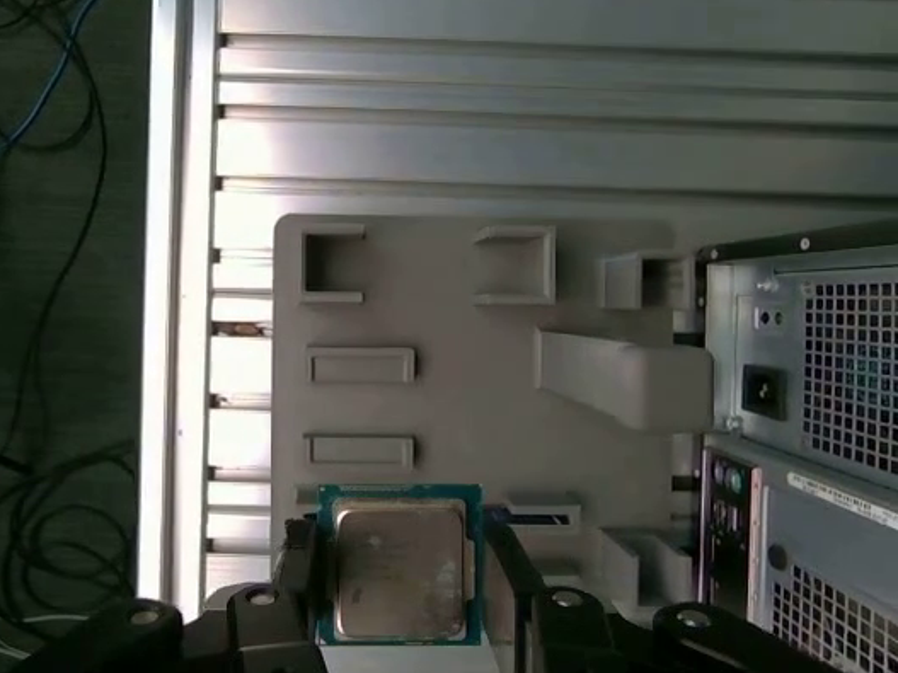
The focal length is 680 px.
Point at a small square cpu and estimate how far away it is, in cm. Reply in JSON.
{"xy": [404, 544], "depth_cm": 15.1}
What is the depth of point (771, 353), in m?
0.330
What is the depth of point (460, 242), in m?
0.365
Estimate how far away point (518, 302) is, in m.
0.326
